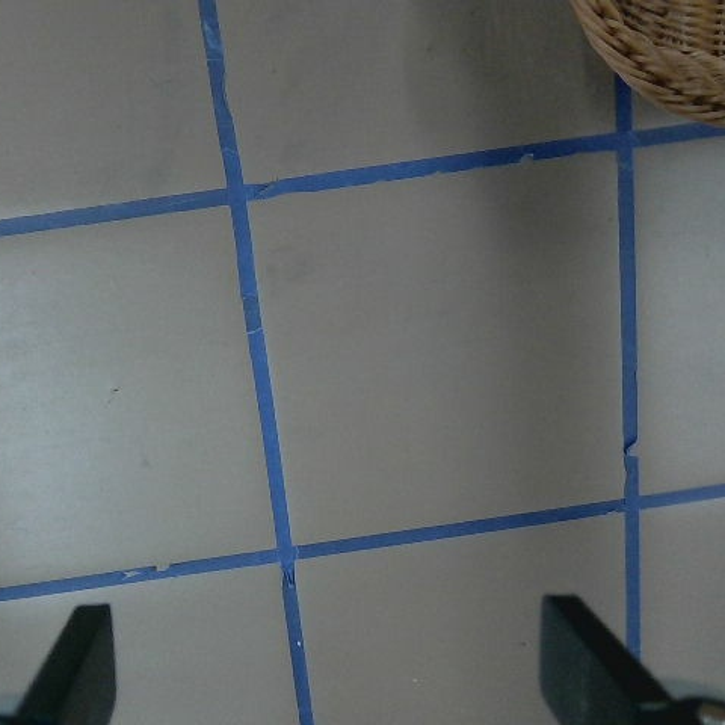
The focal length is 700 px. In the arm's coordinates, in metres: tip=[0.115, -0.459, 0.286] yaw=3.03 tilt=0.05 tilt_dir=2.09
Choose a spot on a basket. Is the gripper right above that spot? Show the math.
Basket: pixel (678, 52)
Spot straight below the gripper: (276, 383)
Offset right in the image ≈ 0.233 m
Offset up in the image ≈ 0.191 m
Image right, in the arm's axes = (cos(yaw), sin(yaw)) = (cos(3.03), sin(3.03)) = (-0.994, 0.111)
Image up, in the arm's axes = (-sin(yaw), cos(yaw)) = (-0.111, -0.994)
Move = offset right · image right + offset up · image up = 0.233 · (-0.994, 0.111) + 0.191 · (-0.111, -0.994) = (-0.253, -0.164) m
Target = tip + move = (0.115, -0.459) + (-0.253, -0.164) = (-0.138, -0.623) m
Length of the move = √((-0.253)² + (-0.164)²) = 0.302 m
Lined up (within 0.02 m)? 0.302 ≥ 0.02, so no
